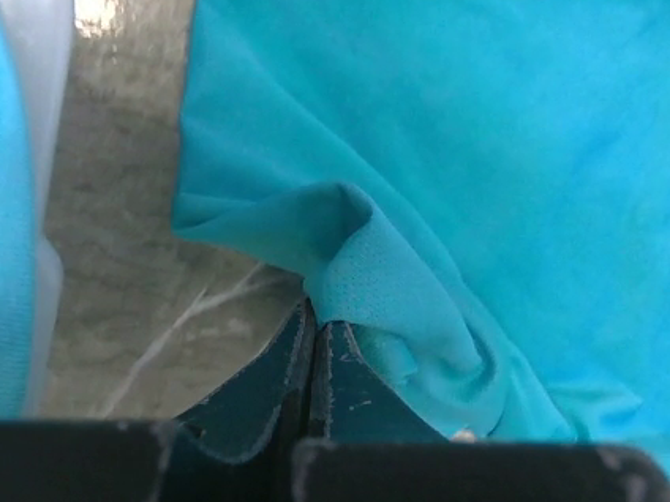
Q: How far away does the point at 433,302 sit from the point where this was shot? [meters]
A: 0.166
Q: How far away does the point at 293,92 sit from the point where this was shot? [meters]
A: 0.194
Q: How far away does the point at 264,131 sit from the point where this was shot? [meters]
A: 0.190
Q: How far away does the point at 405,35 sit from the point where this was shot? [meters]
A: 0.203
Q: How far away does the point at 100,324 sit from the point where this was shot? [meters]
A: 0.189
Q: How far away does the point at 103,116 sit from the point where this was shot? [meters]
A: 0.176
